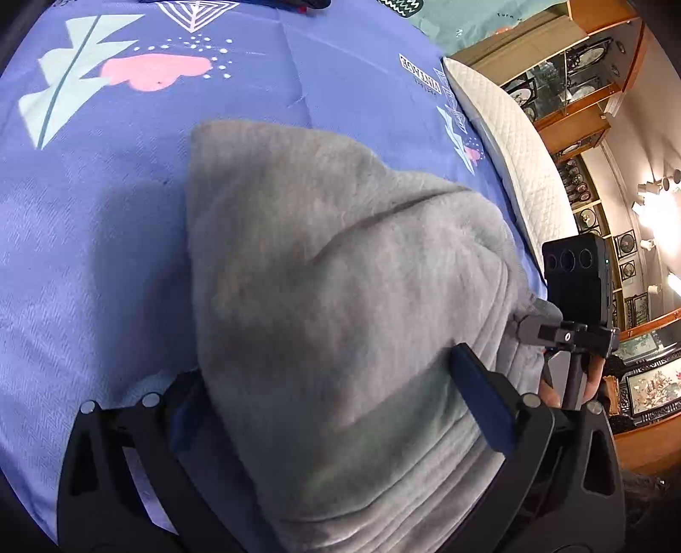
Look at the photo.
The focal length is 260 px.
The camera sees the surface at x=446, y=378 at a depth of 4.5 inches.
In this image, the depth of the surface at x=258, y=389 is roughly 3.5 inches.
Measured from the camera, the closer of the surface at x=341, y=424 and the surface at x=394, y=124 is the surface at x=341, y=424.
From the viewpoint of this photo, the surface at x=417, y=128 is 12.8 inches away.
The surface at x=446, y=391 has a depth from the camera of 4.4 inches.
